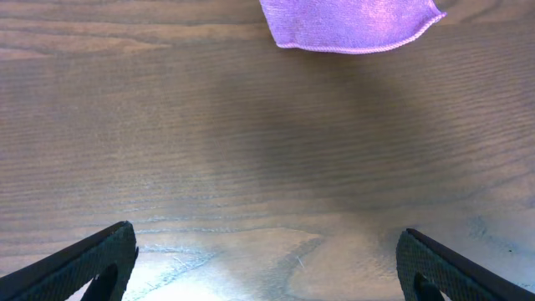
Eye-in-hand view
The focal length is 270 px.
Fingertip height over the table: 12 centimeters.
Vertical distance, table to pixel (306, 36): 2 centimeters.
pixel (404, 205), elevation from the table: 0 centimeters.
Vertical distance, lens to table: 22 centimeters.
